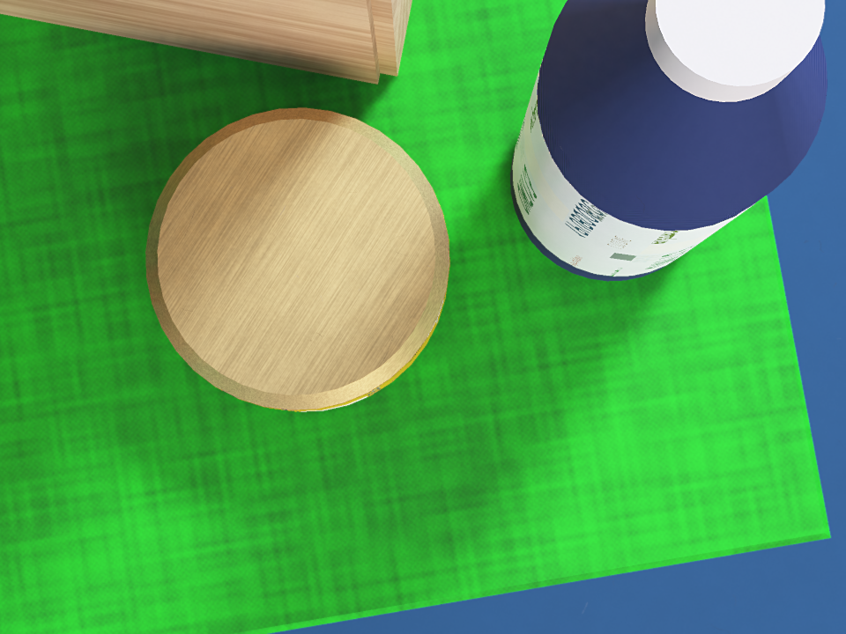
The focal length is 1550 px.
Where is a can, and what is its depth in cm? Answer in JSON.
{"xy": [298, 260], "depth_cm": 42.8}
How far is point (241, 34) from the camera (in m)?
0.437
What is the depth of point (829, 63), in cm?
120.7
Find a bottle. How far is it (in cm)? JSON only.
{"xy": [663, 125], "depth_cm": 30.4}
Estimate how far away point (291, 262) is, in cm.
42.8
